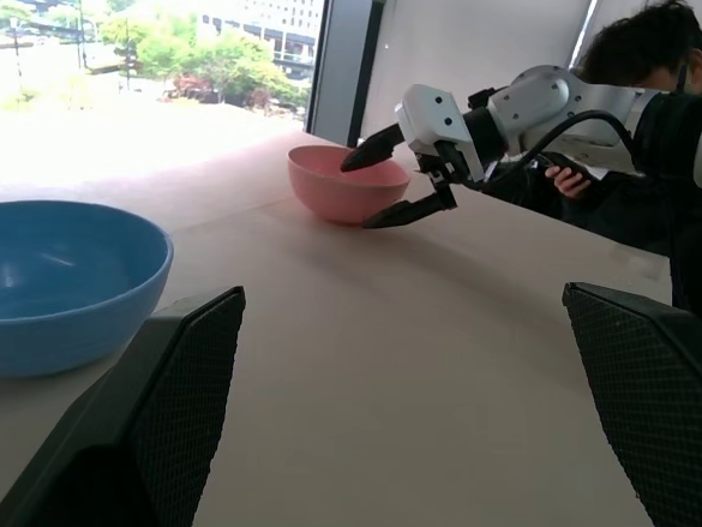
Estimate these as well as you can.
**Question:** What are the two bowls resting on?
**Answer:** The two bowls are resting on a pale table.

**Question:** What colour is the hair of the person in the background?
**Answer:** Black or very dark

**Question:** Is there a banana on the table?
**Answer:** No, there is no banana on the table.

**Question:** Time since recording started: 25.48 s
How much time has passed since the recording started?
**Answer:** 25.48 seconds have passed since the recording started.

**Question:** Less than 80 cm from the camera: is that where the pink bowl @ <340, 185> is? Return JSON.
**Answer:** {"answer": true}

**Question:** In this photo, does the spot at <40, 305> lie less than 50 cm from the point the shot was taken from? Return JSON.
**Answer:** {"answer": true}

